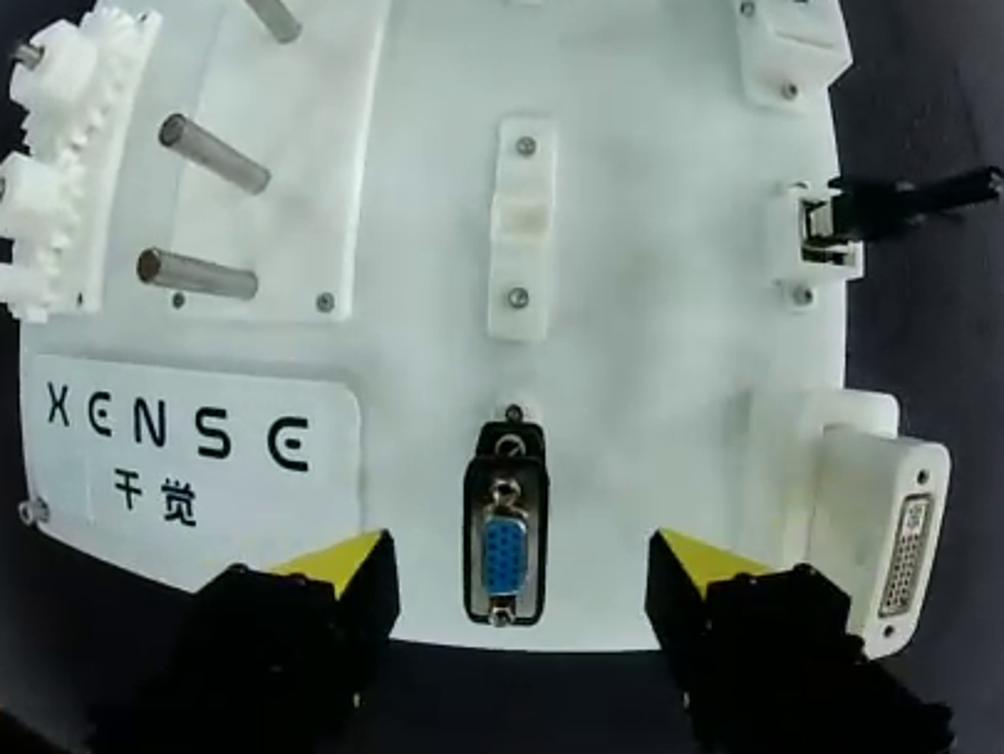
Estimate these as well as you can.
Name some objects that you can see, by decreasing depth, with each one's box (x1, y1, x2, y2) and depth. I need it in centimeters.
white plastic bracket: [486, 117, 558, 342], 13.2 cm
white plastic bracket: [766, 181, 865, 310], 12.8 cm
metal peg: [136, 248, 258, 300], 8.5 cm
metal peg: [159, 114, 270, 196], 8.4 cm

